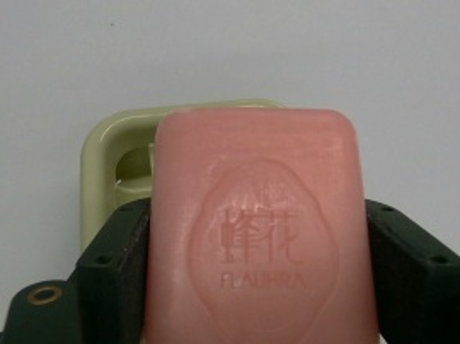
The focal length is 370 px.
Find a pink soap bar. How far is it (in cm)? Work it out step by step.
Position in the image: (261, 329)
Endpoints: (150, 258), (368, 258)
Size in pixels = 368 − 150 = 218 px
Physical size ≈ 4.8 cm
Distance from the camera = focal length × physical size / size in pixels = 370 × 4.8 / 218 = 8.1 cm
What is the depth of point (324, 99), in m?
0.186
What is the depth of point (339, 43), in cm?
20.3
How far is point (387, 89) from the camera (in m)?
0.191
